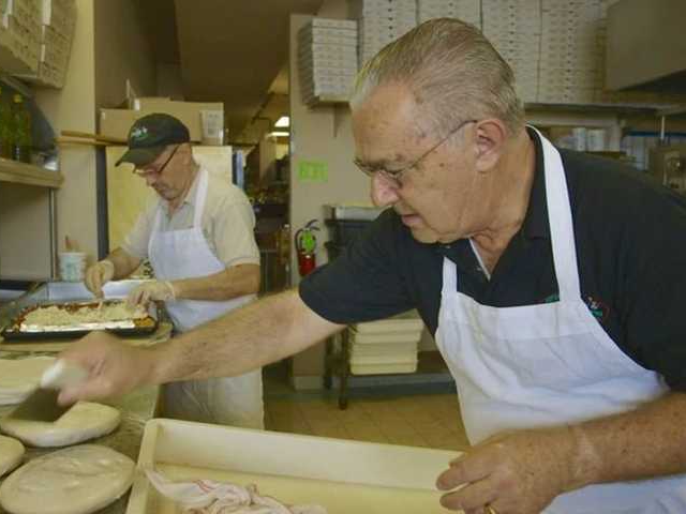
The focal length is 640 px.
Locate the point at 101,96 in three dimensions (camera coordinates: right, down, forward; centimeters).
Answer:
(-135, -90, 361)

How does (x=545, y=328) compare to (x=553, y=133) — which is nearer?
(x=545, y=328)

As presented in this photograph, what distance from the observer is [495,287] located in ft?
3.84

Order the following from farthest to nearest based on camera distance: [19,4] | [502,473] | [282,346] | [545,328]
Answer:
[19,4] > [282,346] > [545,328] > [502,473]

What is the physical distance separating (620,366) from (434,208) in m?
0.41

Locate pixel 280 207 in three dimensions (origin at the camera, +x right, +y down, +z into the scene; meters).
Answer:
(-0.75, -0.60, 7.73)

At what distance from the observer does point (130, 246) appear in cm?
287

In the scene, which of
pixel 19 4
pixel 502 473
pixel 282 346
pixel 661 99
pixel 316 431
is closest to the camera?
pixel 502 473

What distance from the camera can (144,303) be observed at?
92.2 inches

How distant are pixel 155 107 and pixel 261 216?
156 inches

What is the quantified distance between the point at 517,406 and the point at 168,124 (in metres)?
1.75

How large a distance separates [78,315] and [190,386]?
0.49m

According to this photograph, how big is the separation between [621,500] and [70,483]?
96cm

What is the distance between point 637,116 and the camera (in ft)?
16.3

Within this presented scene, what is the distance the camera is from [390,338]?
14.1 ft

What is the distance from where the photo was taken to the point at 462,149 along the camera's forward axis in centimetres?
105

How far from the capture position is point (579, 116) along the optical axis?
492 centimetres

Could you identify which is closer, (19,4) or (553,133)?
(19,4)

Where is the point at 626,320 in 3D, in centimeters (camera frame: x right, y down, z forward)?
(45, 10, 100)

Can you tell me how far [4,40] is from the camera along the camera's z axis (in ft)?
7.53

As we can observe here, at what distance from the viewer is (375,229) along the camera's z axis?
1.41 metres

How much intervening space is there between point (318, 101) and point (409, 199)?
11.0 feet

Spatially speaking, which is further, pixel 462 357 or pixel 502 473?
pixel 462 357
